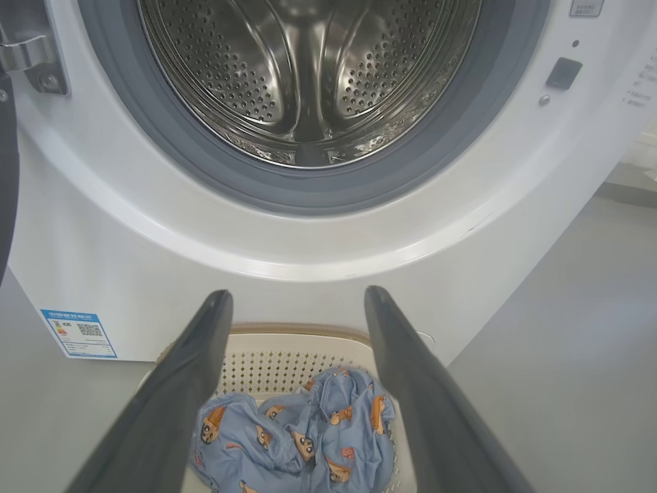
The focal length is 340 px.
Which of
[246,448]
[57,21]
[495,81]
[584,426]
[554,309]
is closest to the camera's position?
[57,21]

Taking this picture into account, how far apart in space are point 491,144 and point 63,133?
0.36m

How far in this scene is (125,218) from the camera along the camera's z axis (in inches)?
11.89

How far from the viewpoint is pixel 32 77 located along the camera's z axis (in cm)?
20.9

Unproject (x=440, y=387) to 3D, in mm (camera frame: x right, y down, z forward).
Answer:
(24, 30, 75)

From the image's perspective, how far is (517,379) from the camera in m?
0.60

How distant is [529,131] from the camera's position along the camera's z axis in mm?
303

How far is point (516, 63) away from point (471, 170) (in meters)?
0.10

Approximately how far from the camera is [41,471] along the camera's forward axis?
370mm

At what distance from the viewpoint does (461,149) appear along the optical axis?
1.021 feet

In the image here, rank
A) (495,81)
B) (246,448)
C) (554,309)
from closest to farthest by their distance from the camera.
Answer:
(495,81) → (246,448) → (554,309)

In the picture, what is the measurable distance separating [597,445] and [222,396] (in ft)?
1.89

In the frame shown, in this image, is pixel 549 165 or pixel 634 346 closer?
pixel 549 165

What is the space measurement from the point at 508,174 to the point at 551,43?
0.366ft

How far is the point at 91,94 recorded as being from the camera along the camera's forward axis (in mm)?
233

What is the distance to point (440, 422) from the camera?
0.07m

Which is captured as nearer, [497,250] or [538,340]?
[497,250]

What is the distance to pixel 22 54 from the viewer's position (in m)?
0.19

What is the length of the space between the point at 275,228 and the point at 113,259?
167 mm

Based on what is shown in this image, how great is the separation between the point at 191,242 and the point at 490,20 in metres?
0.32

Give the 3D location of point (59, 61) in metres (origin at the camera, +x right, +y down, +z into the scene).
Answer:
(-0.183, -0.126, 0.212)

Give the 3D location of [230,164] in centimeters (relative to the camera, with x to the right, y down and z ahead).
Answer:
(-9.0, -7.5, 30.3)

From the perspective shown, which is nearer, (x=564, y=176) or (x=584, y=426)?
(x=564, y=176)
